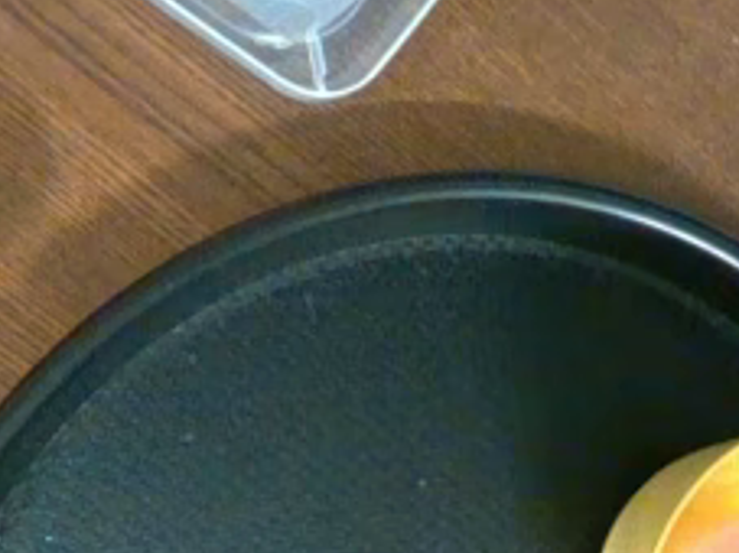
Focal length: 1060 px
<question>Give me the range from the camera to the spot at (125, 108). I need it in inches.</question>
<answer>11.8in</answer>
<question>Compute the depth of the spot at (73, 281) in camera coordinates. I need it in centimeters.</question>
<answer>29.0cm</answer>
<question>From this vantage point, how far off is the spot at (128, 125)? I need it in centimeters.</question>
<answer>30.0cm</answer>
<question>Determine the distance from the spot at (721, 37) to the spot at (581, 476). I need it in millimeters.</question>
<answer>156mm</answer>
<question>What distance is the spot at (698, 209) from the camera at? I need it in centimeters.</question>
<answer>35.7cm</answer>
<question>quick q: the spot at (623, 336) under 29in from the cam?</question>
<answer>yes</answer>
